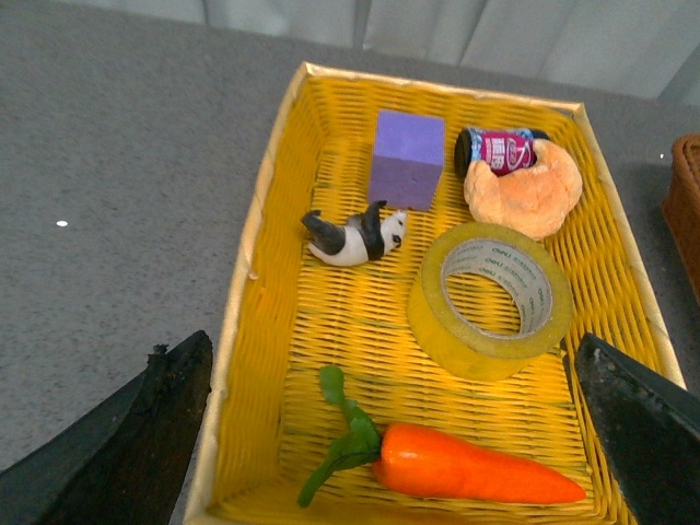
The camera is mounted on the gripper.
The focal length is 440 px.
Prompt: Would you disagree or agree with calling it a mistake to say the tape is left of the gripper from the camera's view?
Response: agree

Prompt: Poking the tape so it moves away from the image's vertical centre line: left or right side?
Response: left

